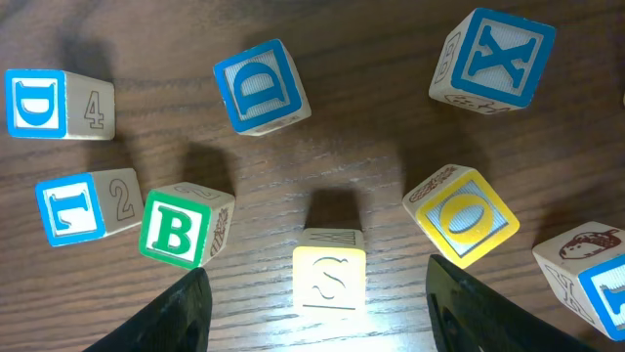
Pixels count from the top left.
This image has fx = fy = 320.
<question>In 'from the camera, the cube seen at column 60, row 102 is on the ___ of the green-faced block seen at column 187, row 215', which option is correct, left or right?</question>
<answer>left</answer>
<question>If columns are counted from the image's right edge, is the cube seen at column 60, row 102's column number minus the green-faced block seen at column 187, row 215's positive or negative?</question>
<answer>positive</answer>
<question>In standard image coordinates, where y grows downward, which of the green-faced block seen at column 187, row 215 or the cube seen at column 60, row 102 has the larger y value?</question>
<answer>the green-faced block</answer>
